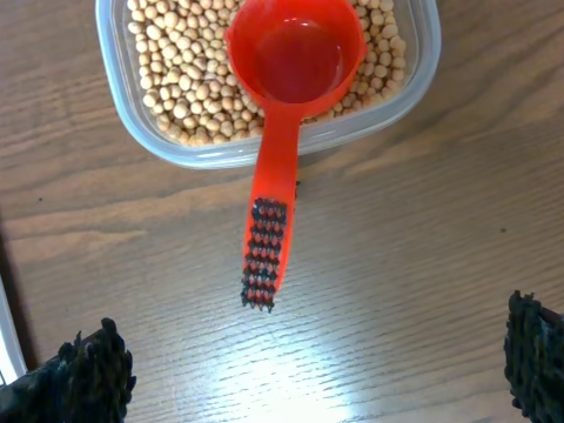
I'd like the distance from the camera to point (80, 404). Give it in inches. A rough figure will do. From the viewpoint of this photo, point (80, 404) is 3 inches away.
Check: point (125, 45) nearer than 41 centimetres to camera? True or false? True.
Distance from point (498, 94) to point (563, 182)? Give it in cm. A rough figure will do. Between point (563, 182) and point (498, 94), the distance is 7 centimetres.
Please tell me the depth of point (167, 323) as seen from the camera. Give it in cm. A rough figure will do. The distance from the camera to point (167, 323) is 26 centimetres.
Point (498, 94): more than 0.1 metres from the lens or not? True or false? True.
